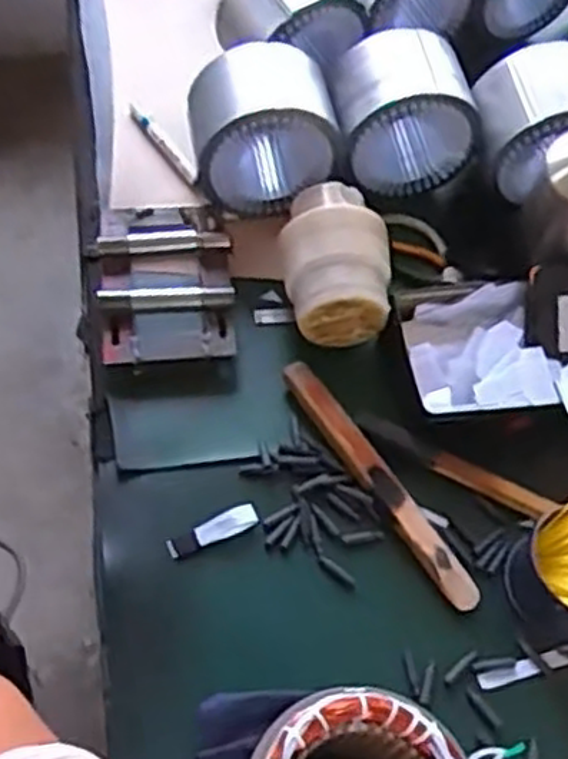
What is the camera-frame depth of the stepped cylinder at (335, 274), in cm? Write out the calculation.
Opposite edges: (327, 181), (348, 347)
True size across the line of sight ≈ 17.1 cm
Apparent size = √((348 - 327)² + (347 - 181)²) = 167 px
Focal length ≈ 900 px
Depth = focal length × true size / apparent size = 900 × 17.1 / 167 = 92.2 cm
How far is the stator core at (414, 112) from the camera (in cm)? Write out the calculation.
Opposite edges: (402, 27), (402, 197)
True size across the line of sight ≈ 19.0 cm
Apparent size = 197 - 27 = 170 px
Depth = focal length × true size / apparent size = 900 × 19.0 / 170 = 100.6 cm
